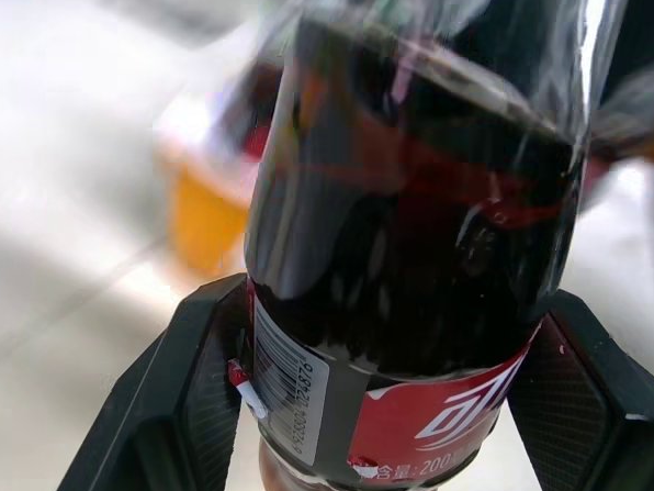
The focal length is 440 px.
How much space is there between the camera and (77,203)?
28.5cm

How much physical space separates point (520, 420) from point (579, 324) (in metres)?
0.022

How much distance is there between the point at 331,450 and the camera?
68 millimetres

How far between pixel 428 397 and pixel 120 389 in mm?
44

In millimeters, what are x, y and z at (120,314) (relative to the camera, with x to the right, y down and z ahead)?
(-117, 39, 244)

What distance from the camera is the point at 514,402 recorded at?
81 millimetres

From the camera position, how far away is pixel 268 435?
0.078m

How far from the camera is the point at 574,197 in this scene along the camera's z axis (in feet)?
0.197

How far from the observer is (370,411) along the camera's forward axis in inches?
2.40

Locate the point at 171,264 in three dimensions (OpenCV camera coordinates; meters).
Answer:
(-0.099, 0.012, 0.275)

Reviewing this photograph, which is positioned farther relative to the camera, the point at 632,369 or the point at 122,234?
the point at 122,234

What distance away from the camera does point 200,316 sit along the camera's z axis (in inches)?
2.83

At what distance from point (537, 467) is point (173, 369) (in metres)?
0.063

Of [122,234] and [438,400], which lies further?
[122,234]

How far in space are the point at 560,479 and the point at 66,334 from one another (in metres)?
0.238

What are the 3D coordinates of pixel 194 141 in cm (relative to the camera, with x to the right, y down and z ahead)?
(-6.4, -5.0, 20.8)

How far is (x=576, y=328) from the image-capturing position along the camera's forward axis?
2.73 inches

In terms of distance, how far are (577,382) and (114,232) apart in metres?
0.278

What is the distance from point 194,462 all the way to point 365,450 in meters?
0.025

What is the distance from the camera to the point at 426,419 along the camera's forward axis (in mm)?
62

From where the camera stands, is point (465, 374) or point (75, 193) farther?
point (75, 193)
